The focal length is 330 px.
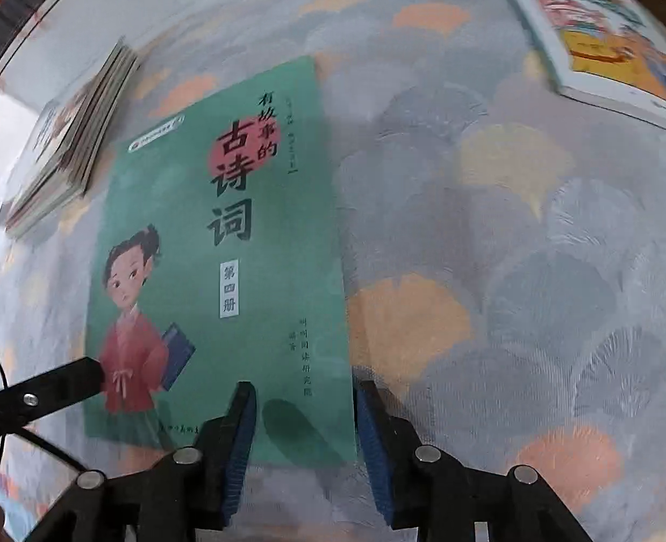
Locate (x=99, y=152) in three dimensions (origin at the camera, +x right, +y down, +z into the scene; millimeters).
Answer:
(-230, -128, 260)

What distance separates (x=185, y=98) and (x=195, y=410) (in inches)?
9.51

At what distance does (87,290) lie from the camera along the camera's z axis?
0.205 m

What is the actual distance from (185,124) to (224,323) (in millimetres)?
164

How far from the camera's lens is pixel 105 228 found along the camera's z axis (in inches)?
8.49

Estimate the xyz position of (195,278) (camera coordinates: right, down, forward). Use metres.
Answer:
(-0.075, 0.003, 0.170)

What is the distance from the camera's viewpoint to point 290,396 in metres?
0.136

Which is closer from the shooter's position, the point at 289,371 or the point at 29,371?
the point at 289,371

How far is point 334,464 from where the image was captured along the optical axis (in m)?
0.123

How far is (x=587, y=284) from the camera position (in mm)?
113

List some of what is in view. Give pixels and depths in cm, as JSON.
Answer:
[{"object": "green poetry book", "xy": [217, 260], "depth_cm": 16.9}, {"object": "leaf-patterned cloth", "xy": [540, 276], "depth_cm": 12.1}]

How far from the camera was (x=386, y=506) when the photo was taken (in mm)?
61

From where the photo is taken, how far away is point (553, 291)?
4.61 inches

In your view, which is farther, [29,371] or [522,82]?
[29,371]

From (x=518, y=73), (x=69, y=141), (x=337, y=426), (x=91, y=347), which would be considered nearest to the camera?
(x=337, y=426)

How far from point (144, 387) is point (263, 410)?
0.080 m

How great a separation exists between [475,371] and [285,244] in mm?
103

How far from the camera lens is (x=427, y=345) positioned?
128mm
